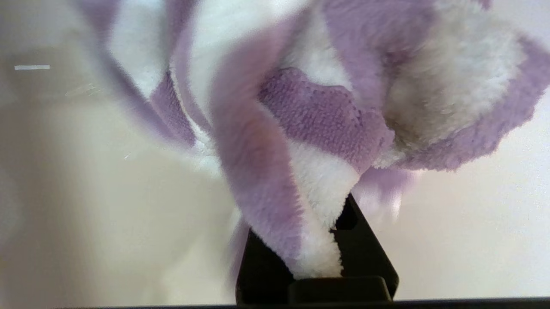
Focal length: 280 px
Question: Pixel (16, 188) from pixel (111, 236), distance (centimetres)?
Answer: Just about 6.1 cm.

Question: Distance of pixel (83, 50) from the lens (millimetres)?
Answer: Roughly 147 mm from the viewpoint.

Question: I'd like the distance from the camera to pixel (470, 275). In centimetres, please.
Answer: Its depth is about 19.7 cm.

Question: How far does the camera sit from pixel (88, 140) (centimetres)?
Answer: The camera is 16.0 cm from pixel (88, 140).

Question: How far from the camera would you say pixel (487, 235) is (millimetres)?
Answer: It's about 190 mm away.

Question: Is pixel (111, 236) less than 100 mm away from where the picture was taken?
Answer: no

